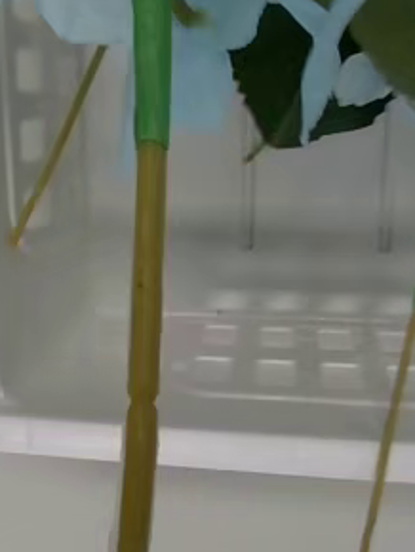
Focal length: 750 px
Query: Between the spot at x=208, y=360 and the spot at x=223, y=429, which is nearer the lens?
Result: the spot at x=223, y=429
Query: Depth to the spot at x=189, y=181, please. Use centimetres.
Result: 34.3 cm
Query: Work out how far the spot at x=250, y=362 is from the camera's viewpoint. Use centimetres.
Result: 30.4 cm
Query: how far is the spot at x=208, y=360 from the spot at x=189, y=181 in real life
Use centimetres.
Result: 8.6 cm
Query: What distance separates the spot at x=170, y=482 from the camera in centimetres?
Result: 38.8 cm
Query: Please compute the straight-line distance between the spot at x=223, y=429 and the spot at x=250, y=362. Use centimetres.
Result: 5.4 cm
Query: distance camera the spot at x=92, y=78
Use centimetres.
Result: 32.4 cm
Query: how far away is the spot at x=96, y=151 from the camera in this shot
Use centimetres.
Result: 34.2 cm
